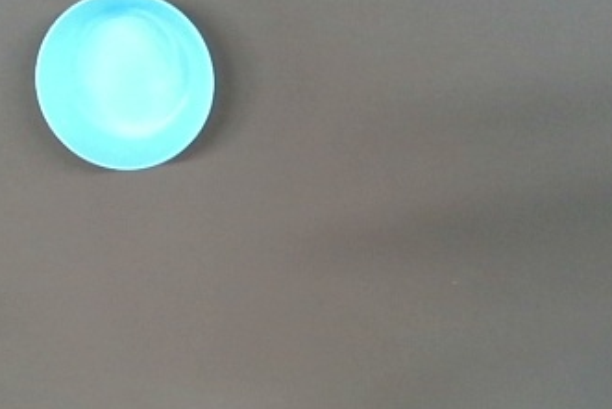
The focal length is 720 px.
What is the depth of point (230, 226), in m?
0.558
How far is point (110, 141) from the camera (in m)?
0.519
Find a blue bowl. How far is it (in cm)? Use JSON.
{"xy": [124, 65], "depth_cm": 51.7}
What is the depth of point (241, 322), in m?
0.583
